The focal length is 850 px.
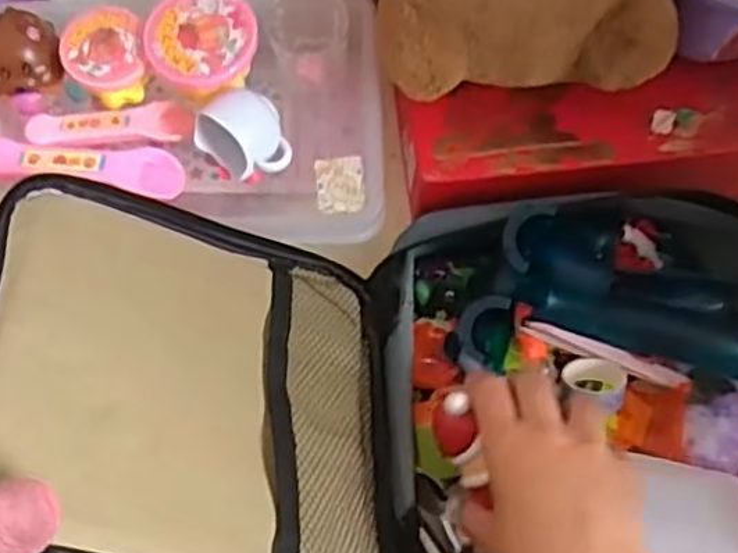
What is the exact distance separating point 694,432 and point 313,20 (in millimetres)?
337

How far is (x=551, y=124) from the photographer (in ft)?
1.80

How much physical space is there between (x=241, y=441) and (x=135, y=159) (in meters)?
0.20

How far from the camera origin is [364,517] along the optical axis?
1.441ft

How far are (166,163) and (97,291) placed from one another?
0.12m

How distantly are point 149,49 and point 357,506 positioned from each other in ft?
0.95

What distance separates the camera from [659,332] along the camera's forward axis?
21.52 inches

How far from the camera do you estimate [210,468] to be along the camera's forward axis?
0.41 metres

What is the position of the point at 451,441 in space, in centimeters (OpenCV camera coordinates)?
(4.2, 8.7, 44.9)

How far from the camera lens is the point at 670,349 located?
545 mm

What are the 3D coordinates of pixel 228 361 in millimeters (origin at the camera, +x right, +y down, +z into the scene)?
(-77, 47, 461)

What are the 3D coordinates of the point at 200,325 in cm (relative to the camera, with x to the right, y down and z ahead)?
(-9.4, 2.8, 46.8)

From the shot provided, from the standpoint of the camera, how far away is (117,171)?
515 mm

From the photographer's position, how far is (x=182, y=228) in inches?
20.04

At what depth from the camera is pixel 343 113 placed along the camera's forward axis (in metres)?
0.61

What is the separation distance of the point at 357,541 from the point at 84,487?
144 mm

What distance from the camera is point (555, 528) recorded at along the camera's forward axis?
367 millimetres

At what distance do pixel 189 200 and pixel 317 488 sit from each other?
0.782ft

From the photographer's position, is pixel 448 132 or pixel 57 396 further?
pixel 448 132

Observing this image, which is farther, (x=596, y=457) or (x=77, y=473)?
(x=596, y=457)

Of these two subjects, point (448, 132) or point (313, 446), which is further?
point (448, 132)

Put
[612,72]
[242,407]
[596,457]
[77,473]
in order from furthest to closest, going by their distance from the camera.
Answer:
[612,72] → [242,407] → [596,457] → [77,473]

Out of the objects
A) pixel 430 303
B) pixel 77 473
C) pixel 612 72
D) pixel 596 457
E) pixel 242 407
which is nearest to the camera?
pixel 77 473
